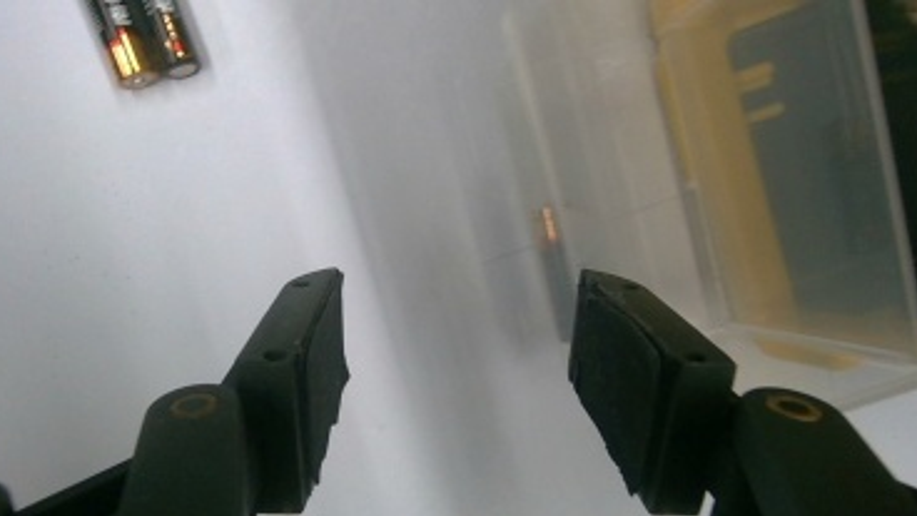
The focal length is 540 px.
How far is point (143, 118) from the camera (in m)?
0.200
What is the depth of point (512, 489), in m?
0.234
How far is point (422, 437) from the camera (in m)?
0.226
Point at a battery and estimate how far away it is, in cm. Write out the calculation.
Pixel: (130, 61)
Endpoints: (105, 47), (148, 33)
Size in the image = sqrt((148 - 105)**2 + (47 - 33)**2) = 45 px
True size ~ 1.5 cm
Distance from the camera = focal length * true size / size in the image = 540 * 1.5 / 45 = 18.0 cm
